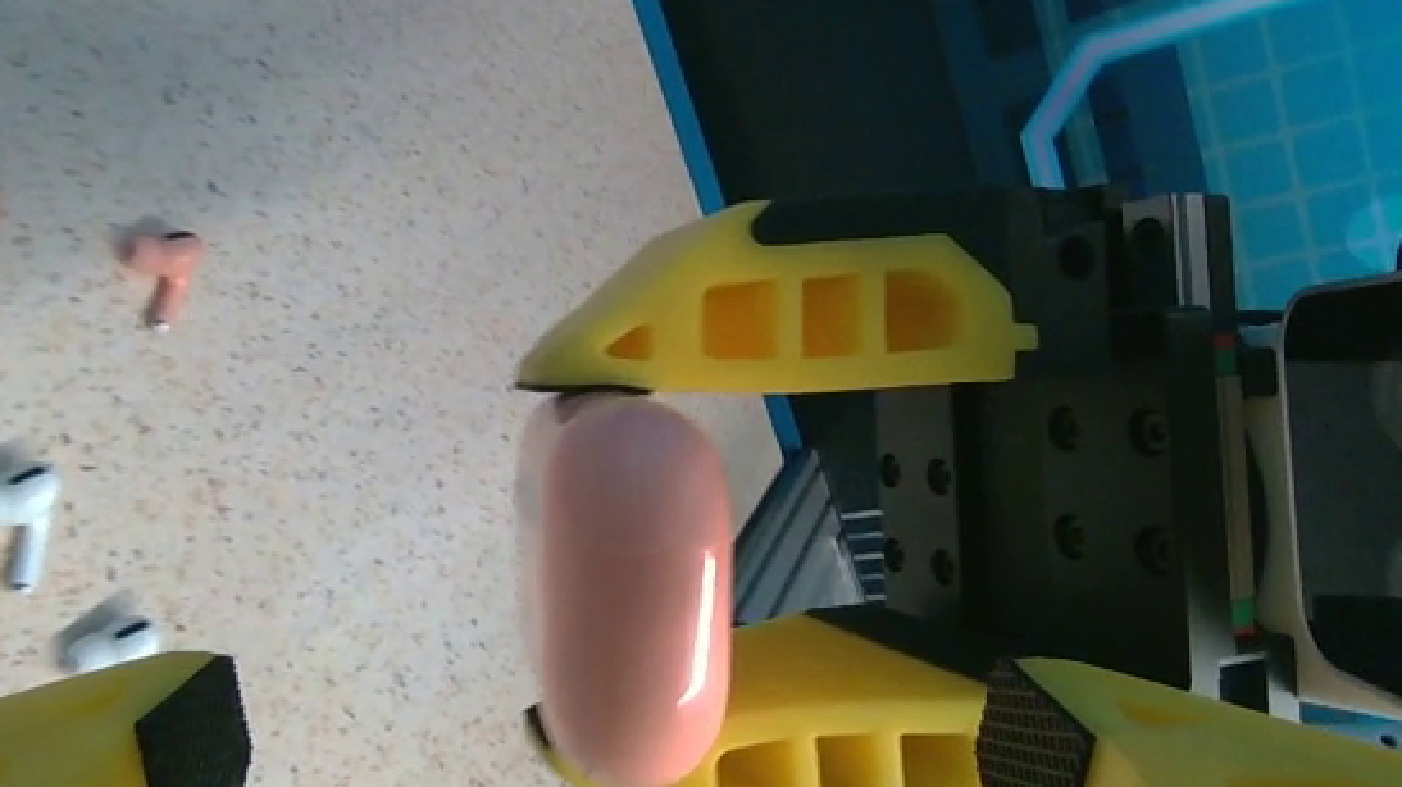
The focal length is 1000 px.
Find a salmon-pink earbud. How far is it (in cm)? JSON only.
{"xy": [167, 257], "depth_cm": 30.0}
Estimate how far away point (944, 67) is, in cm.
64.6
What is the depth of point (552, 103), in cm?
53.6
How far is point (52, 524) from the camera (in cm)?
26.6
